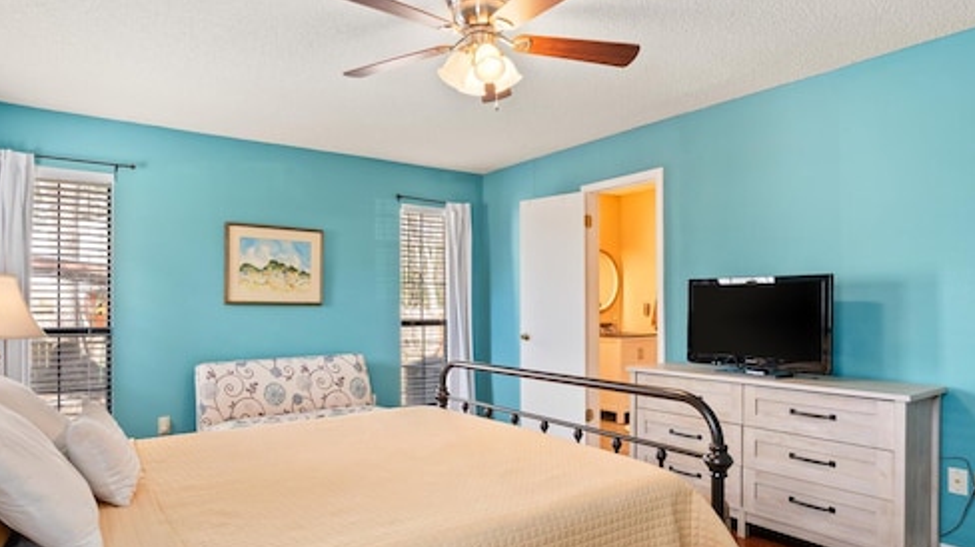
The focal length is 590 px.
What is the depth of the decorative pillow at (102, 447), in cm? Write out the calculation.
Edge pixels: (70, 419), (130, 503)
Actual span ~ 26.6 cm
Apparent span = sqrt((130 - 70)**2 + (503 - 419)**2) = 103 px
Distance from the camera = focal length * actual span / apparent span = 590 * 26.6 / 103 = 152.4 cm
